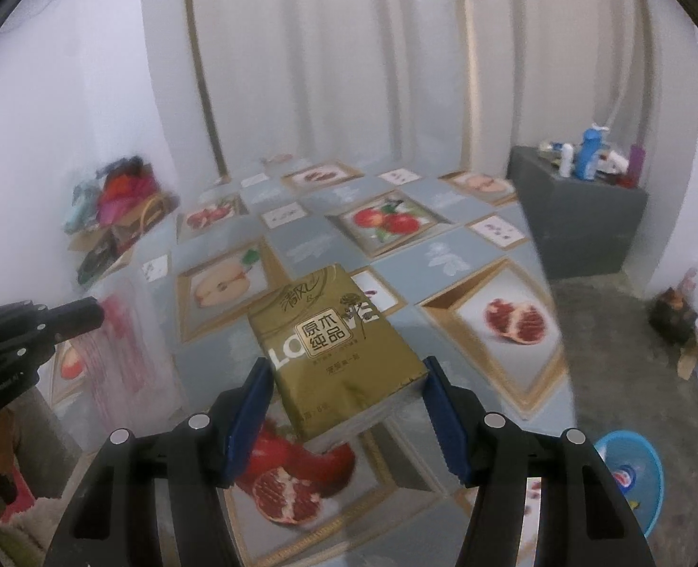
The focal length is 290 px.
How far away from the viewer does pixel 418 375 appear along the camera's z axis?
98mm

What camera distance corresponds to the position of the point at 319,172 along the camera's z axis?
52.5 centimetres

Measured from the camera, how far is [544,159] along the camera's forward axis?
767mm

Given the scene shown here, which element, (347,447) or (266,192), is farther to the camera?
(266,192)

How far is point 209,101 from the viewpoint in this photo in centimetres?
106.4

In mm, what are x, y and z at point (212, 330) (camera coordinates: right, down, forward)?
(-127, 43, 249)

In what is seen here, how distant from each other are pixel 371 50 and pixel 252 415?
118.0 centimetres

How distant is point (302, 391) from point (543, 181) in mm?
932

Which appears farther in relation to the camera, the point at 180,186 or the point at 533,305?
the point at 180,186

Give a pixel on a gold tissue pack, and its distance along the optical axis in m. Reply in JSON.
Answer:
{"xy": [327, 340], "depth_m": 0.110}

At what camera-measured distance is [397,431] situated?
0.165 metres

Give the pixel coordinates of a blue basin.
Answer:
[635,476]

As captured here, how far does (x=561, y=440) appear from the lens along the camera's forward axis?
0.192ft

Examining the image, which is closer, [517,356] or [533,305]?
[517,356]

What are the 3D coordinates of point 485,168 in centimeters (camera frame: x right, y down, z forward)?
(49.8, -42.3, 93.1)

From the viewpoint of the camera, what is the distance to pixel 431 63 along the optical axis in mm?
767

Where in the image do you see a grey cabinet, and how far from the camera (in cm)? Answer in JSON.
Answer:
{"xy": [574, 227], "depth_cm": 72.9}

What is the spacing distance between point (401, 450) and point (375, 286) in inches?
5.96

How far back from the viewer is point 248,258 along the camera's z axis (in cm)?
33.1

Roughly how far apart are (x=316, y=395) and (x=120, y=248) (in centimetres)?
132.5
